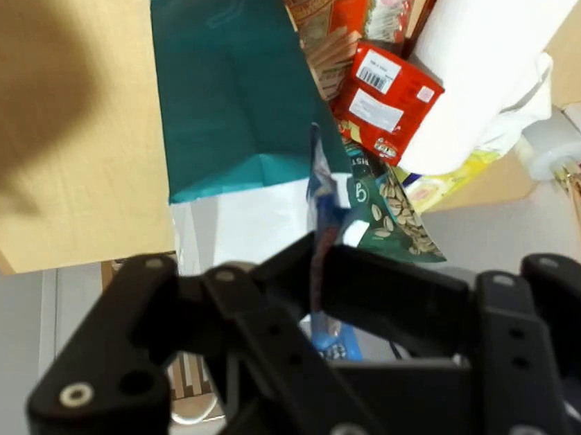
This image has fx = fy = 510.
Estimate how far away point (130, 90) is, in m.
0.554
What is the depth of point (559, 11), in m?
0.463
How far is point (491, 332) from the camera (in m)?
0.093
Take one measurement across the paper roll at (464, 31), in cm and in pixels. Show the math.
Real size ≈ 11.1 cm
Edges: (432, 9), (522, 71)
Size in pixels = √((522 - 432)² + (71 - 9)²) = 109 px
